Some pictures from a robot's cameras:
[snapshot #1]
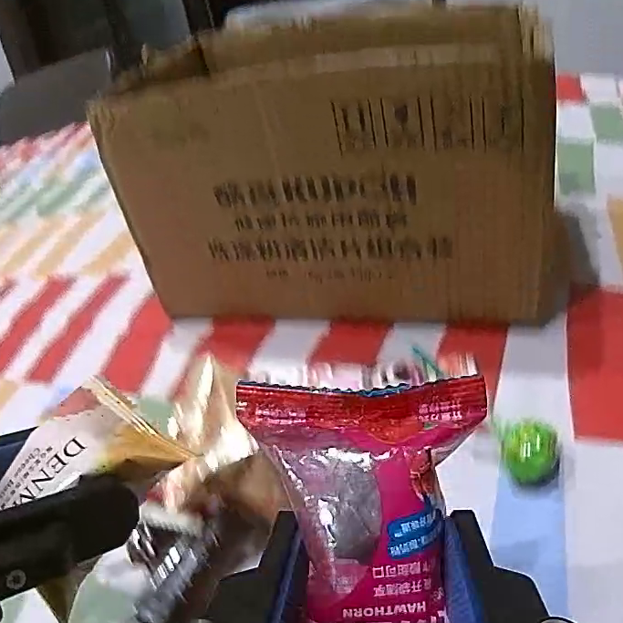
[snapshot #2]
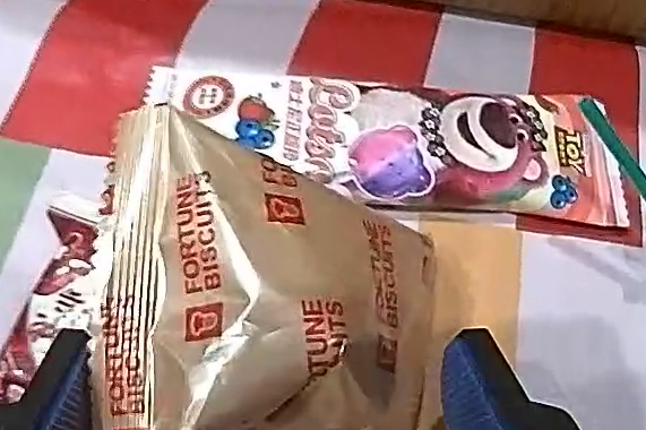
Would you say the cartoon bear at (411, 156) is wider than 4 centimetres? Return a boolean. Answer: False
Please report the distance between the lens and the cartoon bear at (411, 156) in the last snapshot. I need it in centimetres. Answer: Roughly 16.6 centimetres
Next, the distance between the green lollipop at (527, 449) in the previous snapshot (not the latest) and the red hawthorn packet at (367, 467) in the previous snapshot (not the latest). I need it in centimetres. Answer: Roughly 12.9 centimetres
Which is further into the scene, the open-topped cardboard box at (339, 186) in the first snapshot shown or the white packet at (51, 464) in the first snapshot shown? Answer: The open-topped cardboard box
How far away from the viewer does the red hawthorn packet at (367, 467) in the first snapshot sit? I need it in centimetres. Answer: Roughly 11.0 centimetres
